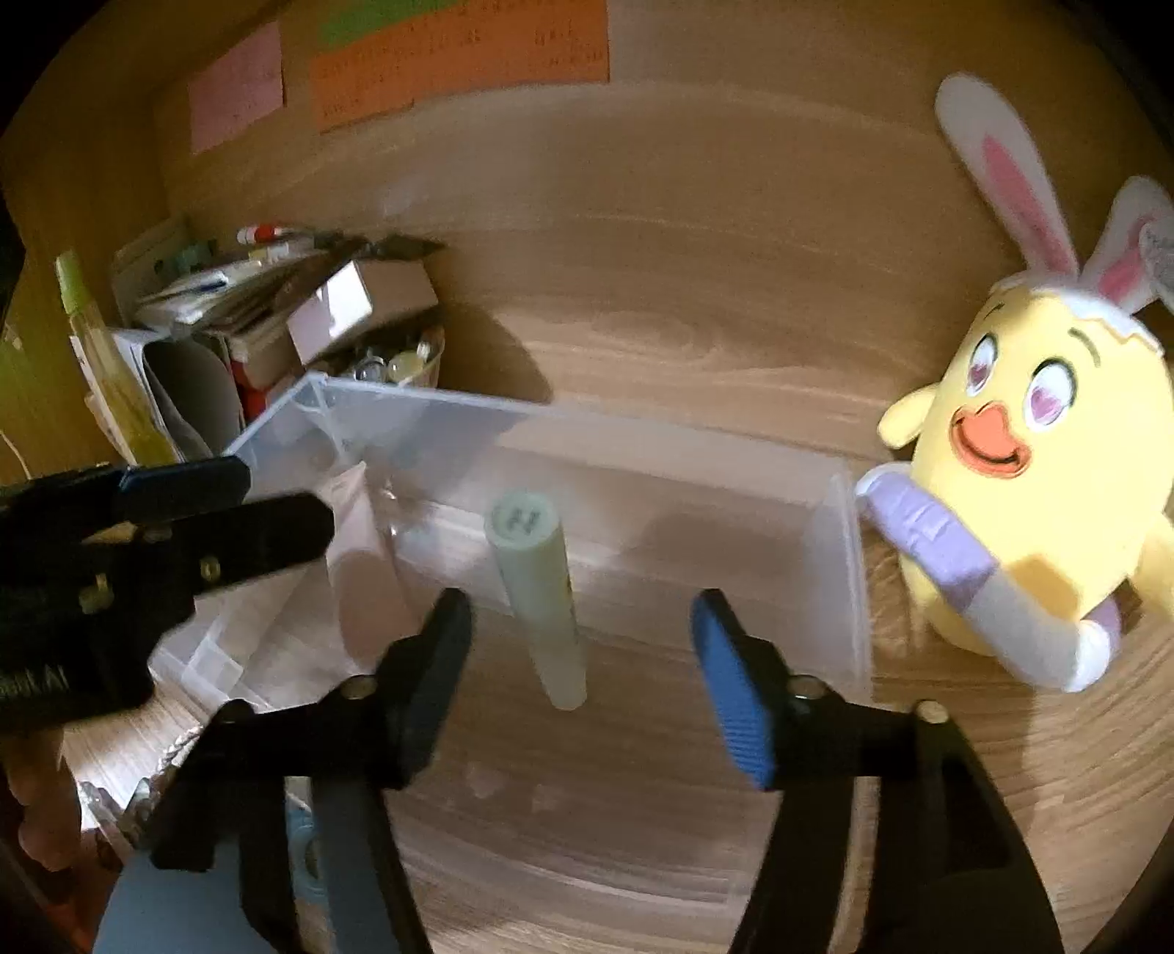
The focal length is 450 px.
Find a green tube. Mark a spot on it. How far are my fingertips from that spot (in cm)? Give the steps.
Where the fingertips would meet: pixel (582, 612), depth ≈ 12.9 cm
Green tube: pixel (540, 588), depth ≈ 9.2 cm
Ahead = object depth − fingertip depth = 9.2 − 12.9 = -3.7 cm
Right of the fingertips ≈ -0.9 cm
Down from the fingertips ≈ -1.6 cm
Straight-line distance = √(ahead² + right² + down²) = √((-3.7)² + (-0.9)² + (-1.6)²) = 4.1 cm
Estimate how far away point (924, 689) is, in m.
0.150
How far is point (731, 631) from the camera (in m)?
0.097
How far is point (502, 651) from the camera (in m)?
0.181
